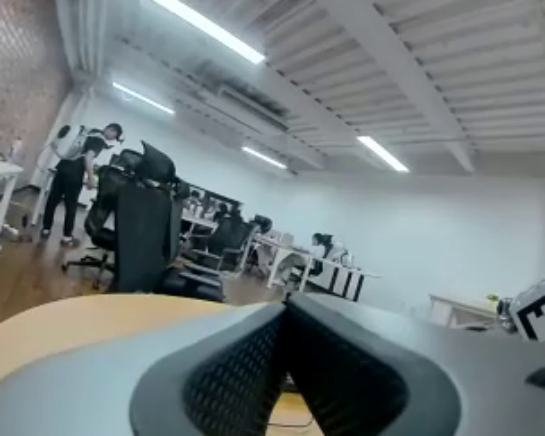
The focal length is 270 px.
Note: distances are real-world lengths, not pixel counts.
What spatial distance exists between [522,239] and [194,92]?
5.454m

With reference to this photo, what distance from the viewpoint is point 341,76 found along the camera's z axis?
2.858 m

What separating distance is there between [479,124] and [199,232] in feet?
16.854

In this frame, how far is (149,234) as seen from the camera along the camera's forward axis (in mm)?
1321

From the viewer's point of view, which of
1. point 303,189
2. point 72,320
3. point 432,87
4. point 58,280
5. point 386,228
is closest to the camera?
point 72,320

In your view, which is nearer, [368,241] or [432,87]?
[432,87]

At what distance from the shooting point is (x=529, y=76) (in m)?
1.699

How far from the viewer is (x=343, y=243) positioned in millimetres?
5022

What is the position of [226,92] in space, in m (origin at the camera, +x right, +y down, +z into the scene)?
(-0.694, -1.829, 3.664)

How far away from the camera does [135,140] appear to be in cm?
443.0

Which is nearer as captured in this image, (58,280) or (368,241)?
(58,280)

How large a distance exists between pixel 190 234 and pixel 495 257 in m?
5.196

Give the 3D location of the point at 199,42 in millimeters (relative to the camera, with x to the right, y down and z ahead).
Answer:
(-899, -2058, 2737)

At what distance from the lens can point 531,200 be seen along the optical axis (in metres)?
2.809

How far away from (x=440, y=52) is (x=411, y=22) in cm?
45.9

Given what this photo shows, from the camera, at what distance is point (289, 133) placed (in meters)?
4.881

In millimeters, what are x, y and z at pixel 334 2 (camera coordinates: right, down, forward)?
(434, -1516, 1510)

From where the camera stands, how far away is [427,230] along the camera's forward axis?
154.59 inches

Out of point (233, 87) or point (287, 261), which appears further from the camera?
point (287, 261)

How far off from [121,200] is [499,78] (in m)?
3.250

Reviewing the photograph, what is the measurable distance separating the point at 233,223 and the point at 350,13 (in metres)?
2.439

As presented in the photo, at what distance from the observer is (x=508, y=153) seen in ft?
10.143

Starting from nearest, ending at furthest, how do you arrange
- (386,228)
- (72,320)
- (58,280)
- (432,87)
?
(72,320) → (58,280) → (432,87) → (386,228)
